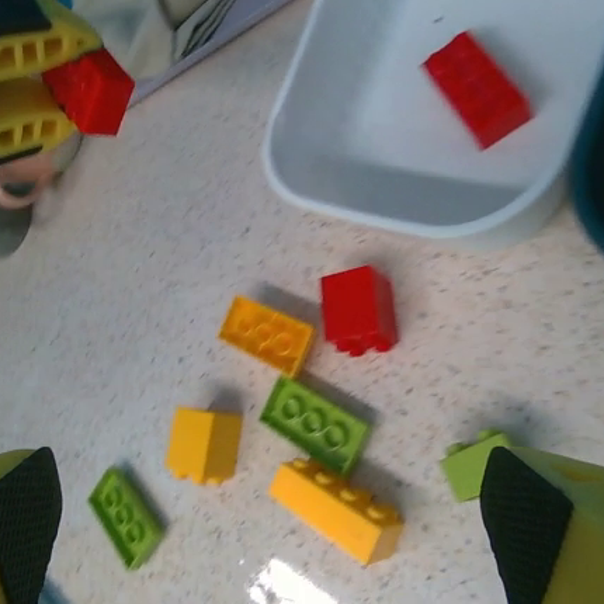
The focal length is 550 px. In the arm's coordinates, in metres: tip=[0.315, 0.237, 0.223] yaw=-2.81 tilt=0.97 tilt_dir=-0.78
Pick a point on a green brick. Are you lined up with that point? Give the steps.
Green brick: at (330, 434)
Where the gripper would land, going straight down: (515, 481)
Error right in the image: about -0.091 m
Error up in the image: about 0.026 m
Image right, in the arm's axes = (cos(yaw), sin(yaw)) = (cos(-2.81), sin(-2.81)) = (-0.946, -0.326)
Image up, in the arm's axes = (-sin(yaw), cos(yaw)) = (0.326, -0.946)
Move = error right * image right + error up * image up = -0.091 * (-0.946, -0.326) + 0.026 * (0.326, -0.946) = (0.095, 0.005) m
New position = tip + move = (0.315, 0.237) + (0.095, 0.005) = (0.410, 0.242) m
Length of the move = sqrt(0.095^2 + 0.005^2) = 0.095 m
Lined up (within 0.02 m)? 0.095 >= 0.02, so no
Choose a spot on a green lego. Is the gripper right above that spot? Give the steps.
Green lego: at (464, 464)
Where the gripper would land, going straight down: (515, 481)
Error right in the image: about -0.014 m
Error up in the image: about 0.007 m
Image right, in the arm's axes = (cos(yaw), sin(yaw)) = (cos(-2.81), sin(-2.81)) = (-0.946, -0.326)
Image up, in the arm's axes = (-sin(yaw), cos(yaw)) = (0.326, -0.946)
Move = error right * image right + error up * image up = -0.014 * (-0.946, -0.326) + 0.007 * (0.326, -0.946) = (0.016, -0.002) m
New position = tip + move = (0.315, 0.237) + (0.016, -0.002) = (0.331, 0.235) m
Length of the move = sqrt(0.016^2 + (-0.002)^2) = 0.016 m
Lined up (within 0.02 m)? 0.016 < 0.02, so yes
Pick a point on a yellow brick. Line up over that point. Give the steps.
Yellow brick: at (364, 527)
Where the gripper would land, going straight down: (515, 481)
Error right in the image: about -0.064 m
Error up in the image: about -0.020 m
Image right, in the arm's axes = (cos(yaw), sin(yaw)) = (cos(-2.81), sin(-2.81)) = (-0.946, -0.326)
Image up, in the arm's axes = (-sin(yaw), cos(yaw)) = (0.326, -0.946)
Move = error right * image right + error up * image up = -0.064 * (-0.946, -0.326) + (-0.020) * (0.326, -0.946) = (0.054, 0.040) m
New position = tip + move = (0.315, 0.237) + (0.054, 0.040) = (0.369, 0.277) m
Length of the move = sqrt(0.054^2 + 0.040^2) = 0.067 m
Lined up before the move (within 0.02 m)? 0.067 >= 0.02, so no
